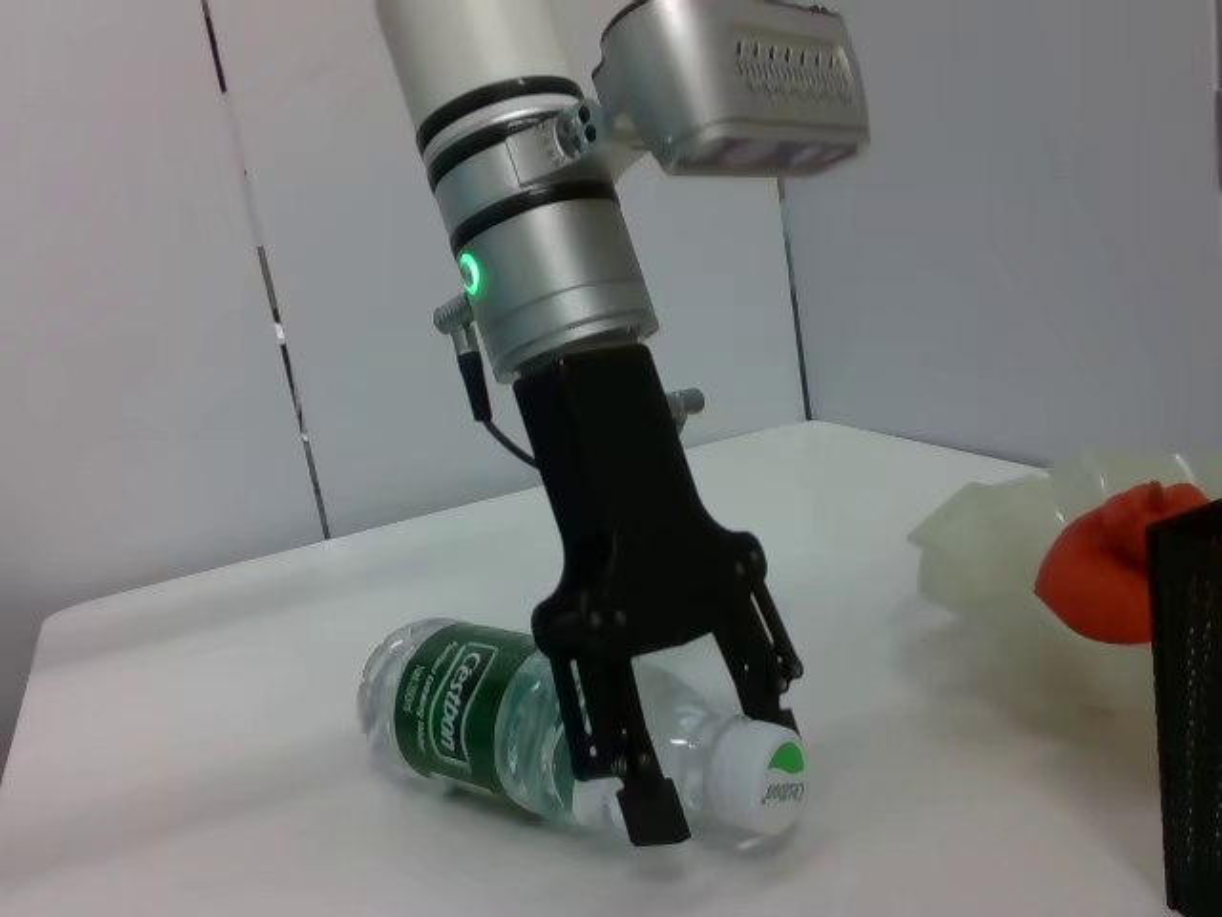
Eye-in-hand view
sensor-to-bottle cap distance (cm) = 34.8
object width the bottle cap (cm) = 3.0
